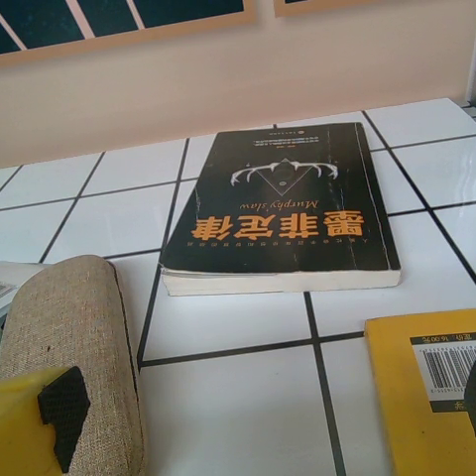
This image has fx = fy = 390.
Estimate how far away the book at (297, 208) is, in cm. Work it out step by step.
Actual span ≈ 14.8 cm
Edges: (180, 215), (383, 204)
Span in the image = √((383 − 180)² + (215 − 204)²) = 203 px
Distance = focal length × actual span ÷ span in the image = 390 × 14.8 ÷ 203 = 28.4 cm
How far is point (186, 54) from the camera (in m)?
0.42
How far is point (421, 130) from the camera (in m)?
0.39
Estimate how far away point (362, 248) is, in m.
0.25
